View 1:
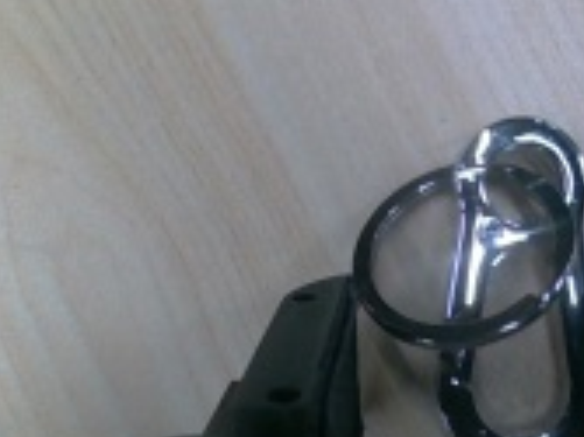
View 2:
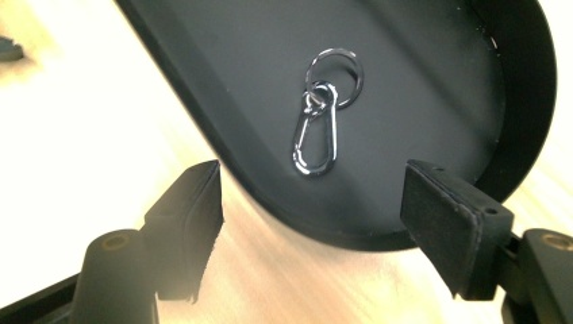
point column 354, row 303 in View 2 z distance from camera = 15.1 cm.
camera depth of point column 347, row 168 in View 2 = 15.6 cm.
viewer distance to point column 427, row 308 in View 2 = 14.9 cm.
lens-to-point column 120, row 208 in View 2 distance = 15.9 cm.
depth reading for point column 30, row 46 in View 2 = 16.9 cm.
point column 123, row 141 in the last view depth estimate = 16.2 cm.
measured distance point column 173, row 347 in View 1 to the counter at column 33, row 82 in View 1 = 4.6 cm.
